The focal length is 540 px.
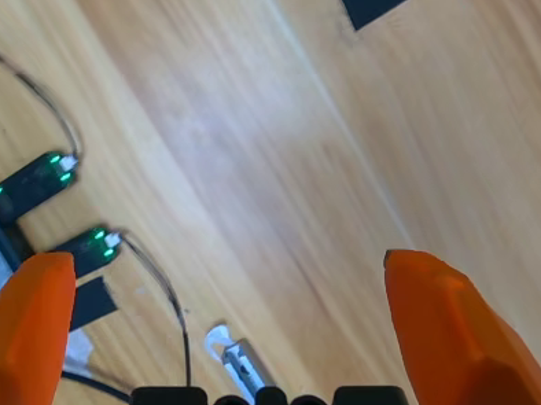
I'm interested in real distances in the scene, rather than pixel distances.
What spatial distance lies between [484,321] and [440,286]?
0.043 feet

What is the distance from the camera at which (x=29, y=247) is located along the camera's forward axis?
1.075 feet

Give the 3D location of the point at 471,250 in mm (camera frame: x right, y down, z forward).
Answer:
(110, 27, 310)

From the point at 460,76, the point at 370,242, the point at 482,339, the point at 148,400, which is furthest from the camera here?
the point at 370,242

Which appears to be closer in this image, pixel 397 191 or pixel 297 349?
pixel 397 191

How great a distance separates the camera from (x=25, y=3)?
0.988 feet

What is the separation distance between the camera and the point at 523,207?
0.303 metres

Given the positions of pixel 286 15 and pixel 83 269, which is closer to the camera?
pixel 286 15

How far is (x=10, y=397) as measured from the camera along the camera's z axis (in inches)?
3.61

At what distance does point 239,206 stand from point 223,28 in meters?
0.099

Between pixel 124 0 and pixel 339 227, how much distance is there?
174 millimetres

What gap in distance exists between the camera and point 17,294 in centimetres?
10.9

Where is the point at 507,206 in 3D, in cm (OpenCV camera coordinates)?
(12.6, 0.3, 30.4)

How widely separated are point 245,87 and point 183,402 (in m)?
0.243

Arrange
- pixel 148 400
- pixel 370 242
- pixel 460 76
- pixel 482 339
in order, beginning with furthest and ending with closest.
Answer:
pixel 370 242 → pixel 460 76 → pixel 482 339 → pixel 148 400

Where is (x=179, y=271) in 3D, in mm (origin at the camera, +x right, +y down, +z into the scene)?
(-56, 42, 325)

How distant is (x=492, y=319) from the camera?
0.371 feet

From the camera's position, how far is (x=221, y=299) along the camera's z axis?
327mm

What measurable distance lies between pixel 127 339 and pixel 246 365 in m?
0.081

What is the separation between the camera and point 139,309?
1.090ft

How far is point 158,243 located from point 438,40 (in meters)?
0.190

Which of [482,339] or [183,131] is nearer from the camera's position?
[482,339]

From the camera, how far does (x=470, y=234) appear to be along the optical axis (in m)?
0.308
